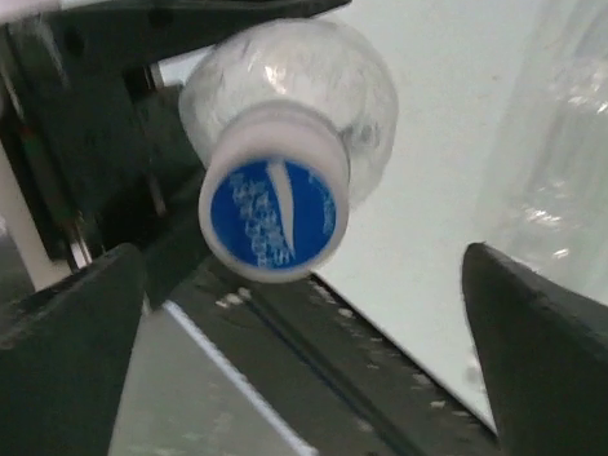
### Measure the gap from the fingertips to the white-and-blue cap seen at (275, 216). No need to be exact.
Distance is 0.04 metres.

